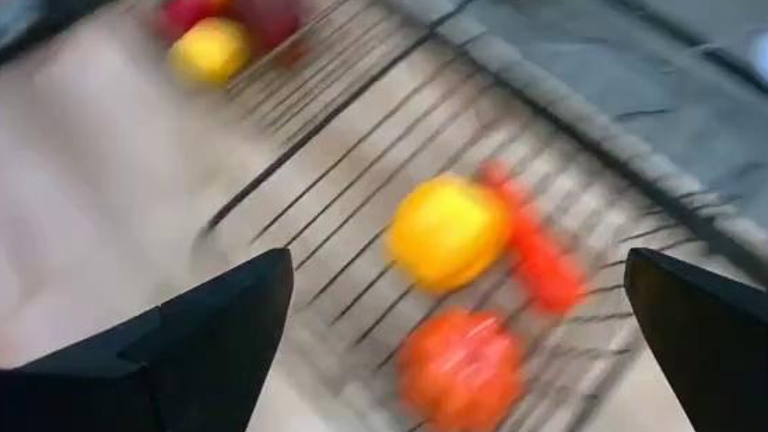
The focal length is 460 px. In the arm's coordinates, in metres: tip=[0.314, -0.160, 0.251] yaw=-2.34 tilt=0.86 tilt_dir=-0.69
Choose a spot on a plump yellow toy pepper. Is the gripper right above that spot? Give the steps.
Plump yellow toy pepper: pixel (210, 52)
Going straight down, the gripper lands at: (474, 377)
Offset right in the picture ≈ -0.240 m
Offset up in the picture ≈ 0.291 m
Picture right, in the arm's axes = (cos(yaw), sin(yaw)) = (cos(-2.34), sin(-2.34)) = (-0.696, -0.718)
Picture up, in the arm's axes = (-sin(yaw), cos(yaw)) = (0.718, -0.696)
Move = offset right × picture right + offset up × picture up = -0.240 × (-0.696, -0.718) + 0.291 × (0.718, -0.696) = (0.376, -0.030) m
Goal = tip + move = (0.314, -0.160) + (0.376, -0.030) = (0.690, -0.190) m
Length of the move = √(0.376² + (-0.030)²) = 0.377 m
Lined up (within 0.02 m)? 0.377 ≥ 0.02, so no
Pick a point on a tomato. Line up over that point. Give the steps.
Tomato: pixel (459, 357)
Going straight down, the gripper lands at: (474, 377)
Offset right in the picture ≈ -0.009 m
Offset up in the picture ≈ 0.012 m
Picture right, in the arm's axes = (cos(yaw), sin(yaw)) = (cos(-2.34), sin(-2.34)) = (-0.696, -0.718)
Picture up, in the arm's axes = (-sin(yaw), cos(yaw)) = (0.718, -0.696)
Move = offset right × picture right + offset up × picture up = -0.009 × (-0.696, -0.718) + 0.012 × (0.718, -0.696) = (0.015, -0.002) m
Goal = tip + move = (0.314, -0.160) + (0.015, -0.002) = (0.329, -0.162) m
Length of the move = √(0.015² + (-0.002)²) = 0.015 m
Lined up already (within 0.02 m)? 0.015 < 0.02, so yes
